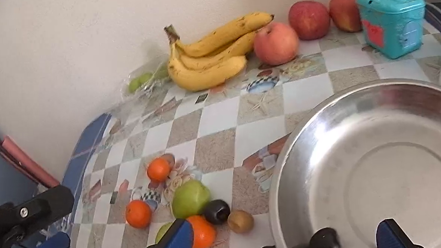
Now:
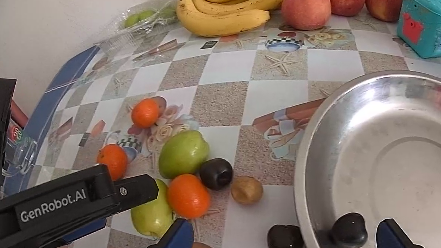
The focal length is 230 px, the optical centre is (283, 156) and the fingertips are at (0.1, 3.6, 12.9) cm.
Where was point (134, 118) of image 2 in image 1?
[150, 175]
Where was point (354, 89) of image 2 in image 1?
[320, 113]
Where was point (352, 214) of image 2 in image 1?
[324, 229]
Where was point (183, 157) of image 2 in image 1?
[189, 202]
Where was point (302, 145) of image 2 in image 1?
[274, 176]
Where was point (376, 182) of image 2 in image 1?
[351, 195]
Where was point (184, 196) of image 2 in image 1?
[194, 232]
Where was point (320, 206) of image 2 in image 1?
[296, 226]
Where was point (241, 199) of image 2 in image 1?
[236, 229]
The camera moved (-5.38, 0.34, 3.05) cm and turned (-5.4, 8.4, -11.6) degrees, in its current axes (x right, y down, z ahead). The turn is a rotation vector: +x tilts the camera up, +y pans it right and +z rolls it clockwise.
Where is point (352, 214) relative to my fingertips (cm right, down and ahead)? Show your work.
Same point in image 1: (324, 229)
Lens distortion: small
With the camera's turn undone = (324, 229) rotated by (5.4, -8.4, 11.6) degrees = (277, 208)
Shift in x = 277 - 352 = -75 px
Pixels from centre = 277 - 283 = -6 px
Depth = (focal length * move right - pixels from centre * move ahead) / shift = (230 * (-5.38) - (-6) * 3.05) / (-75) = (-1237.4 - (-18.3)) / (-75) = -1219.1 / (-75) = 16.3 cm
Right of the camera: about 5.2 cm
Down from the camera: about 4.3 cm
From the fingertips = (right, down, depth) - fingertips = (5.2, 4.3, 16.3) - (0.1, 3.6, 12.9) = (5.1, 0.7, 3.4) cm
Between the fingers? no
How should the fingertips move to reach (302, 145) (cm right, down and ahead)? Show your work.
Same point in image 1: (274, 176)
Lens distortion: small
With the camera's turn undone = (274, 176) rotated by (5.4, -8.4, 11.6) degrees = (238, 149)
Shift in x = 238 - 302 = -64 px
Pixels from centre = 238 - 283 = -45 px
Depth = (focal length * move right - pixels from centre * move ahead) / shift = (230 * (-5.38) - (-45) * 3.05) / (-64) = (-1237.4 - (-137.25)) / (-64) = -1100.15 / (-64) = 17.2 cm
Right of the camera = (x - centre x) * depth / focal length = (302 - 283) * 17.2 / 230 = 1.4 cm
Down from the camera = (y - centre y) * depth / focal length = (145 - 156) * 17.2 / 230 = -0.8 cm
From the fingertips = (right, down, depth) - fingertips = (1.4, -0.8, 17.2) - (0.1, 3.6, 12.9) = (1.3, -4.4, 4.3) cm
Between the fingers? no
